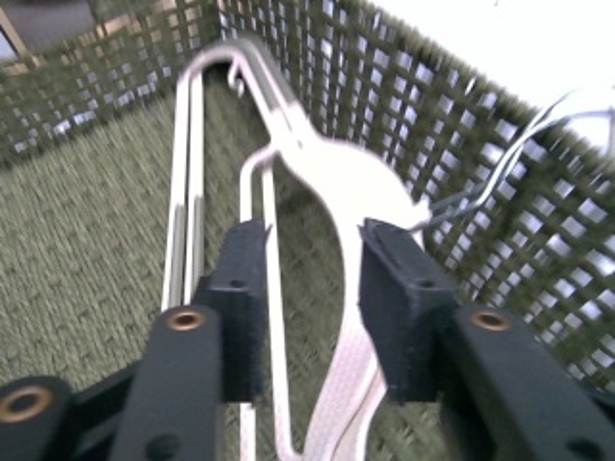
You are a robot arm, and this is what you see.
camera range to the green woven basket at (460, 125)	173 millimetres
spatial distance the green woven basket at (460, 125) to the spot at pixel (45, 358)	229 millimetres
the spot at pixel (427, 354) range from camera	80 millimetres
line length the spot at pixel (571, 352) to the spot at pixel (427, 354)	149 millimetres
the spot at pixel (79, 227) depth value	248 millimetres
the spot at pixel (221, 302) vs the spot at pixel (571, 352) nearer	the spot at pixel (221, 302)
